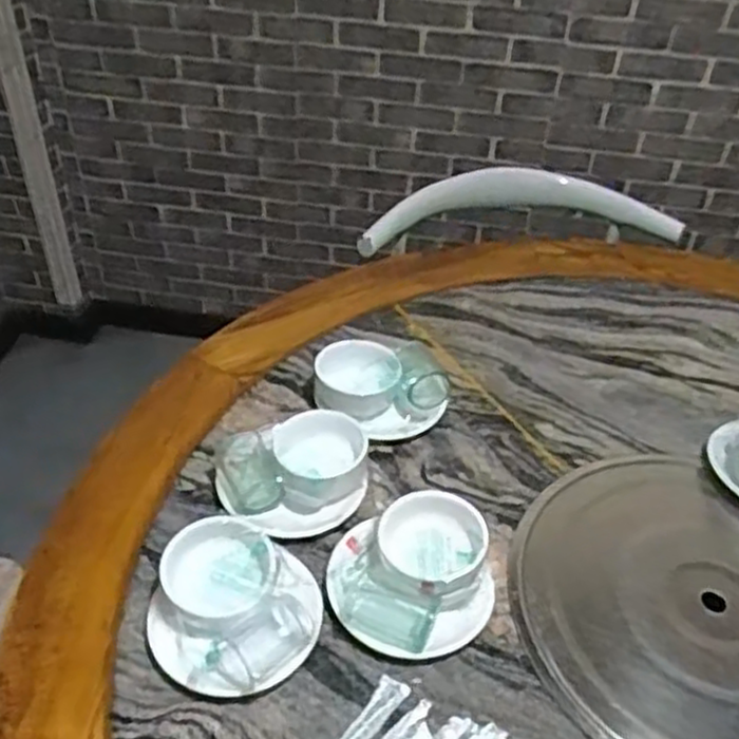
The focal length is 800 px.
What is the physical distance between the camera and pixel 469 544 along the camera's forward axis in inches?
28.52

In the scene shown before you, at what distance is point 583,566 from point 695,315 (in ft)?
1.548

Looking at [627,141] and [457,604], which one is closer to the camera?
[457,604]

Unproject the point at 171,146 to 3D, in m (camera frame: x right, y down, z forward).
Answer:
(-0.432, -0.487, 1.738)

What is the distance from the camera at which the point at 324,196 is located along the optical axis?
179.1 centimetres

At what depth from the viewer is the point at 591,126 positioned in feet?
5.321

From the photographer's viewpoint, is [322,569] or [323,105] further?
[323,105]

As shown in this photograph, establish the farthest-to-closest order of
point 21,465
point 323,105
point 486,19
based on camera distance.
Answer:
1. point 21,465
2. point 323,105
3. point 486,19

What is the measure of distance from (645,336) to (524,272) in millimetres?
195

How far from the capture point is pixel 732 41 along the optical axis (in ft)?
4.838

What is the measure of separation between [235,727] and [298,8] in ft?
4.442

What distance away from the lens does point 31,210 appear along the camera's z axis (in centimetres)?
185.1

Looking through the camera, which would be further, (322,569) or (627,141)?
(627,141)

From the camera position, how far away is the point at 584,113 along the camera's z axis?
160.2 centimetres

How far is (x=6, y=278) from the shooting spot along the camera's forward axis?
6.373 ft

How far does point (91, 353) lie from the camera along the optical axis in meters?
2.056

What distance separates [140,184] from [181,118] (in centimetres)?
19.8

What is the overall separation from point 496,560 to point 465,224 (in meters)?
1.107

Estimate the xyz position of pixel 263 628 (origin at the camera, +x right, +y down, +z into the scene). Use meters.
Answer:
(-0.092, 0.224, 0.684)

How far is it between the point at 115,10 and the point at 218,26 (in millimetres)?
199

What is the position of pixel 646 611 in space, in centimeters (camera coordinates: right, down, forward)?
(25.9, 22.7, 74.6)

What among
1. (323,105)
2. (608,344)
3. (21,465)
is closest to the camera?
(608,344)

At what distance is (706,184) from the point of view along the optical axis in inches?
64.67
